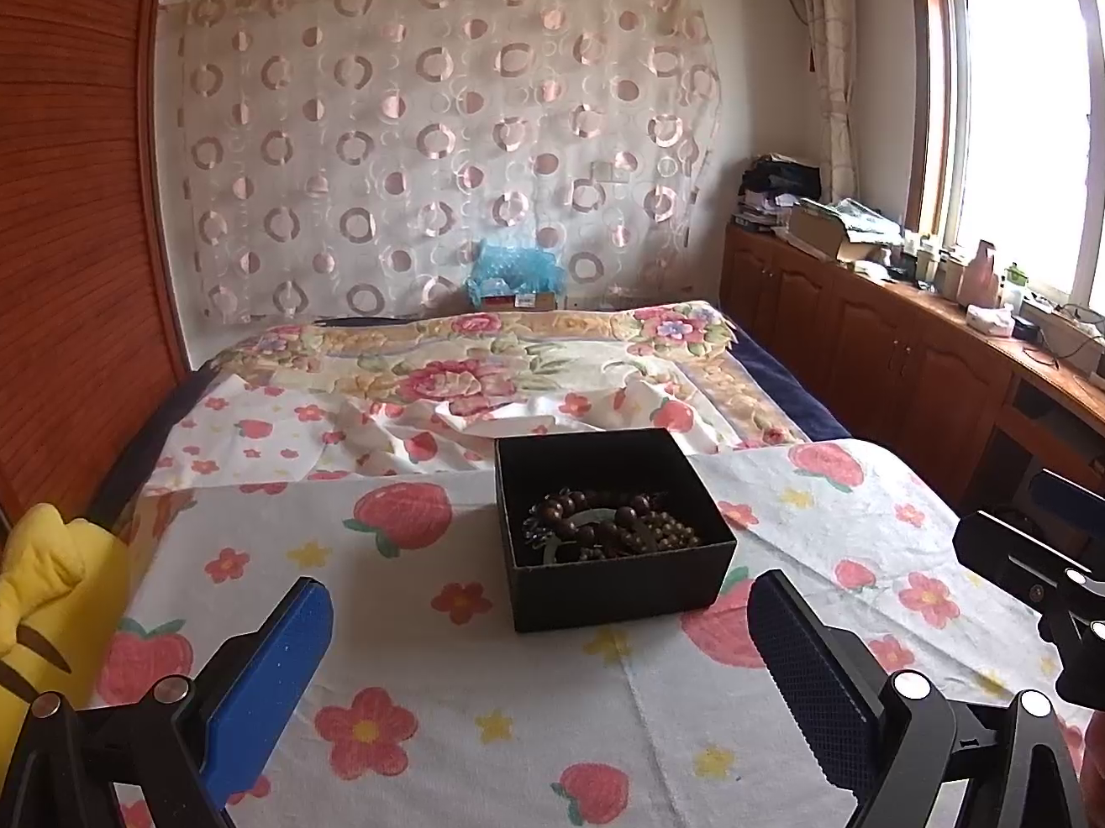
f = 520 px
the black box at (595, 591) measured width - 144 mm.
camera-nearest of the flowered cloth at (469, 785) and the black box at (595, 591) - The flowered cloth.
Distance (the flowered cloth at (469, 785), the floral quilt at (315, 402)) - 995 mm.
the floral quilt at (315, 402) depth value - 1054 mm.
